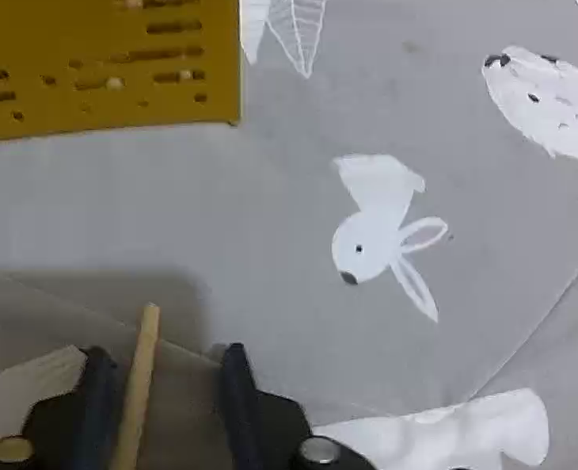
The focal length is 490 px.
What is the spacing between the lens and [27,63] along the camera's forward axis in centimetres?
15.0

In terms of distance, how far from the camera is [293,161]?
17.6cm

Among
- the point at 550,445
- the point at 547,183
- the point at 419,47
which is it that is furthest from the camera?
the point at 419,47

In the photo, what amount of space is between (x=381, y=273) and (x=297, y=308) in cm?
3.0

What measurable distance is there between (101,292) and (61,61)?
8.6 centimetres

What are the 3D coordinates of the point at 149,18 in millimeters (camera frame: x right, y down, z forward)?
(-44, -74, 150)

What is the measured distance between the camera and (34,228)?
14.6cm

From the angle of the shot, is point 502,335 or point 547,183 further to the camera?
point 547,183

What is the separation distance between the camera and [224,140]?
18.1 centimetres

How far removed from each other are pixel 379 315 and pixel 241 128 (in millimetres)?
90

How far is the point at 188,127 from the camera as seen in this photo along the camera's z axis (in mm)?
184

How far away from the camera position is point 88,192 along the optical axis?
158 millimetres

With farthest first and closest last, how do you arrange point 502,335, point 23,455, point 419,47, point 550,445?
point 419,47, point 502,335, point 550,445, point 23,455

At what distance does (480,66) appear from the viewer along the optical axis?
23.5cm

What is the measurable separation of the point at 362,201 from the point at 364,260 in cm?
2.4

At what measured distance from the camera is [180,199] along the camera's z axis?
6.32 inches

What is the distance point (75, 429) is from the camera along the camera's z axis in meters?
0.08

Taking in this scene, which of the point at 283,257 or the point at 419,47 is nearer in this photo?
the point at 283,257

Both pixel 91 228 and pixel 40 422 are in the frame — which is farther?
pixel 91 228

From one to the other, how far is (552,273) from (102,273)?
153 millimetres

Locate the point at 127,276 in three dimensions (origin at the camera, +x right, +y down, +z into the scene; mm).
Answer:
(-48, 12, 139)

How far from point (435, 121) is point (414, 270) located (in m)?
0.08

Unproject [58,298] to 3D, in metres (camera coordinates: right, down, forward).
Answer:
(-0.067, 0.019, 0.131)
